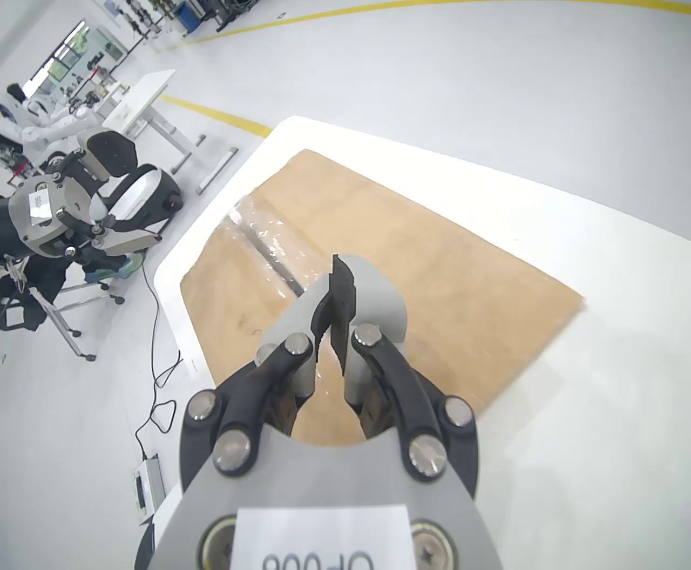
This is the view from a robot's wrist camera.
Question: Next: the spot at pixel column 274, row 353 or the spot at pixel column 521, row 21, which is closer to the camera?
Answer: spot at pixel column 274, row 353

Question: The spot at pixel column 85, row 278 is how far from the camera? Give it in m. Roughly is fine. Just the number.
Answer: 1.9

Question: Work out how far the spot at pixel column 64, row 312 is from the camera's viewpoint. Give it in m. Roughly is fine. Just the number.
Answer: 2.2

Question: What's the camera's distance to the spot at pixel column 299, row 435? Give it in m. Roughly is fine. Just the number.
Answer: 0.2

